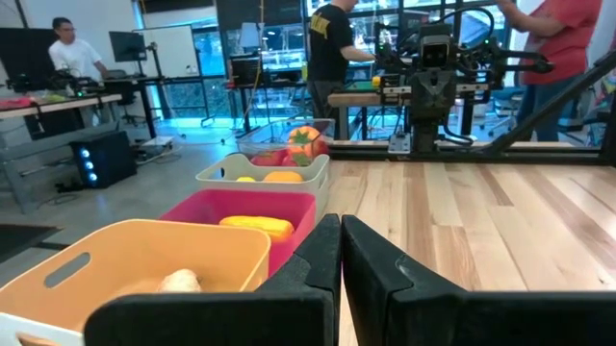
I want to know how far the surface at 123,25 is from the camera.

4.29 m

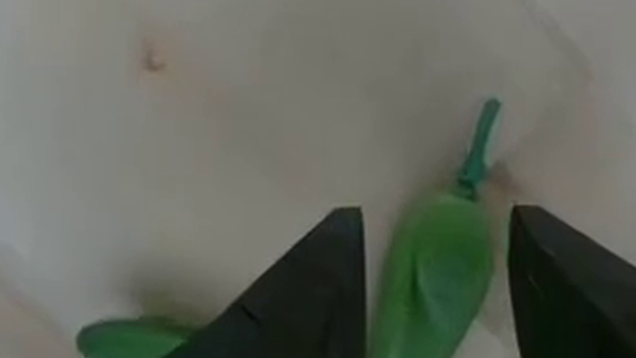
I want to know how far the green chilli @ 422,299 is from the camera.

0.13 m

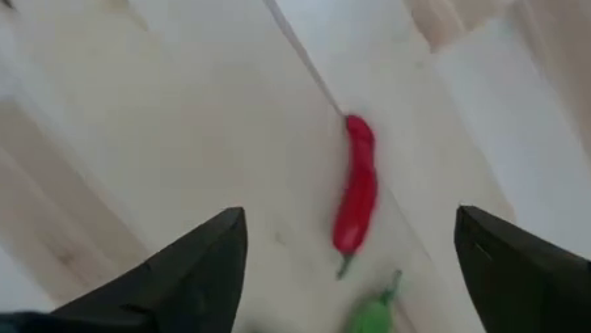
I want to know how far the red chilli @ 354,190 is from the camera.

0.17 m

